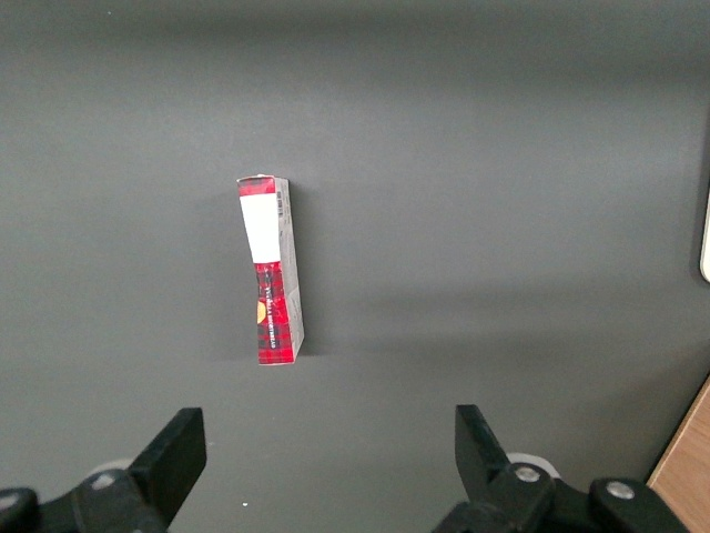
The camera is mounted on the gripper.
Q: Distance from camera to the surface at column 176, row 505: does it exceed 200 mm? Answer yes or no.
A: No
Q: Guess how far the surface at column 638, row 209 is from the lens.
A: 519 mm
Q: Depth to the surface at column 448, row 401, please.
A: 591 mm
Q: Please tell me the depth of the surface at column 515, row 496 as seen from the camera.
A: 89 mm
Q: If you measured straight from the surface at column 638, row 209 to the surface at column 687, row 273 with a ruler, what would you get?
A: 109 mm
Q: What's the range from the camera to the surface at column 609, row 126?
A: 499 mm
